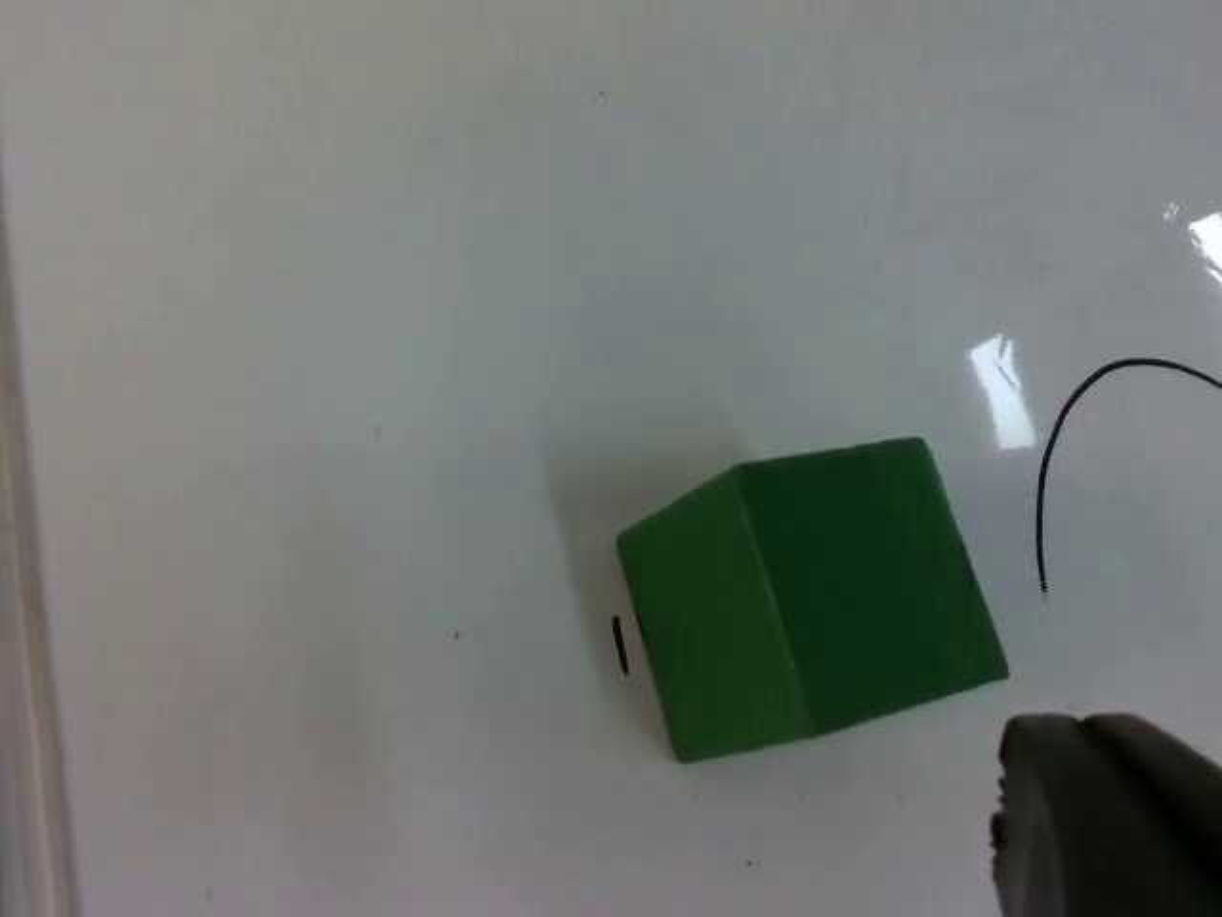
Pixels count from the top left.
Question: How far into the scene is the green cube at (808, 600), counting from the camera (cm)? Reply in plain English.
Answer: Looking through the camera, the green cube at (808, 600) is about 21.1 cm away.

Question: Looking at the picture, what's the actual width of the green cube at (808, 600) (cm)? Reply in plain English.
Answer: To grasp the green cube at (808, 600), the gripper must open about 4.9 cm.

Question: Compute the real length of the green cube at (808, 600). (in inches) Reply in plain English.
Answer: Judging from the image, the green cube at (808, 600) is about 2.7 in long.

